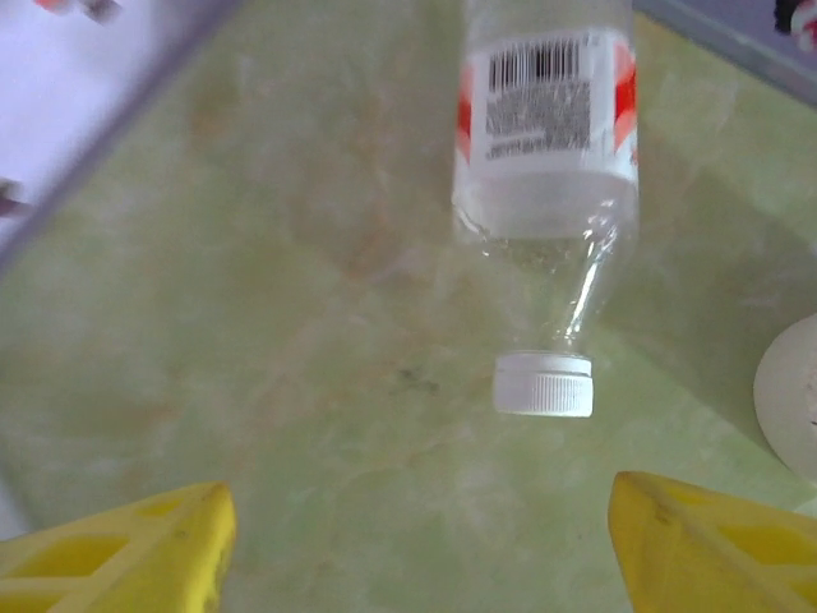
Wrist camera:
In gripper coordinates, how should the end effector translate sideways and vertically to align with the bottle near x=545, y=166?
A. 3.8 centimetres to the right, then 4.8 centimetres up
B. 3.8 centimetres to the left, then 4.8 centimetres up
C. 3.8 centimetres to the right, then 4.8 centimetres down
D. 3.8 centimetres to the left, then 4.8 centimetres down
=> A
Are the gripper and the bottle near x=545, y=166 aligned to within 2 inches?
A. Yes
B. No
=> B
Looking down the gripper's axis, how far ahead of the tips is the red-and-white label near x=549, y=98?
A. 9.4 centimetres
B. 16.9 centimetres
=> A
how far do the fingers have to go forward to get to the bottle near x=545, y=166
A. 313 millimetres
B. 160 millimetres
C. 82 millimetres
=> C
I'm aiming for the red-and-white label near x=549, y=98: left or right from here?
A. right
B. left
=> A
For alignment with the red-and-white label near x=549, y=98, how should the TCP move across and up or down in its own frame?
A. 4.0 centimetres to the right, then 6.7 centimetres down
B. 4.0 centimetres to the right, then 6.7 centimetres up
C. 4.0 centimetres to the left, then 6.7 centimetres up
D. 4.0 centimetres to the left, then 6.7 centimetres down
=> B
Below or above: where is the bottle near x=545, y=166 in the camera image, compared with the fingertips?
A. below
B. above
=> B
